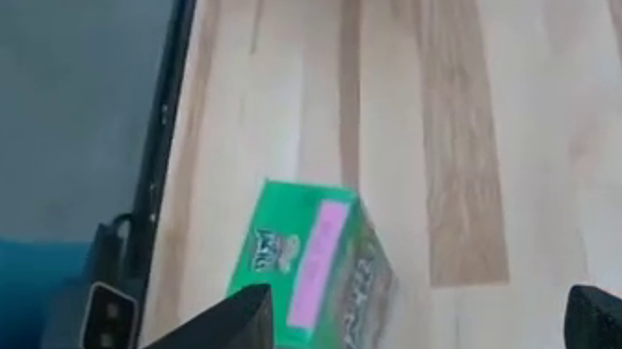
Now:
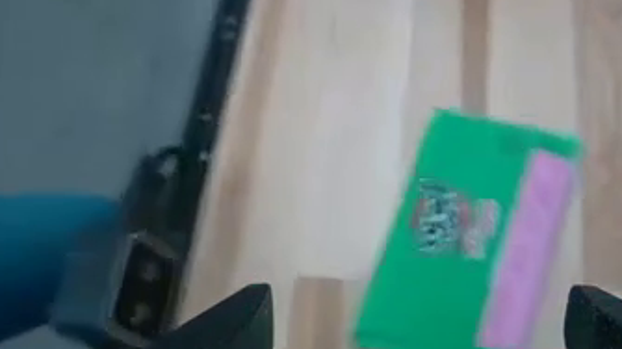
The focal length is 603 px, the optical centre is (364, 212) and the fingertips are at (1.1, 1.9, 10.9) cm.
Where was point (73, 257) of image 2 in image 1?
[52, 304]
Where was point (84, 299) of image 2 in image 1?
[62, 334]
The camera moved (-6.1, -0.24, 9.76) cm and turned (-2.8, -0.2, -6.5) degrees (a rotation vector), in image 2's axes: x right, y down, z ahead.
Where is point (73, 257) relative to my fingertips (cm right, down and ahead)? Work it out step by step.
Match in image 1: (52, 304)
Lens distortion: small
Corrected for the turn = (52, 304) rotated by (2.8, 0.2, 6.5) degrees = (49, 239)
Disparity in x = 49 − 73 = -24 px
Pixels from centre = 49 − 364 = -315 px
Depth = (focal length × move right − pixels from centre × move ahead) ÷ disparity = (603 × (-6.1) − (-315) × 9.76) ÷ (-24) = (-3678.3 − (-3074.4)) ÷ (-24) = -603.9 ÷ (-24) = 25.2 cm
Right of the camera = (x − centre x) × depth ÷ focal length = (73 − 364) × 25.2 ÷ 603 = -12.2 cm
Down from the camera = (y − centre y) × depth ÷ focal length = (257 − 212) × 25.2 ÷ 603 = 1.9 cm
From the fingertips = (right, down, depth) − fingertips = (-12.2, 1.9, 25.2) − (1.1, 1.9, 10.9) = (-13.3, 0.0, 14.3) cm
Between the fingers? no
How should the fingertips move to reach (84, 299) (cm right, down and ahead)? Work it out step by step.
Match in image 1: (62, 334)
Lens distortion: small
Corrected for the turn = (62, 334) rotated by (2.8, 0.2, 6.5) degrees = (57, 269)
Disparity in y = 269 − 299 = -30 px
Pixels from centre = 269 − 212 = 57 px
Depth = (focal length × move down − pixels from centre × move ahead) ÷ disparity = (603 × (-0.24) − 57 × 9.76) ÷ (-30) = (-144.72 − 556.32) ÷ (-30) = -701.04 ÷ (-30) = 23.4 cm
Right of the camera = (x − centre x) × depth ÷ focal length = (84 − 364) × 23.4 ÷ 603 = -10.9 cm
Down from the camera = (y − centre y) × depth ÷ focal length = (299 − 212) × 23.4 ÷ 603 = 3.4 cm
From the fingertips = (right, down, depth) − fingertips = (-10.9, 3.4, 23.4) − (1.1, 1.9, 10.9) = (-12.0, 1.5, 12.5) cm
Between the fingers? no
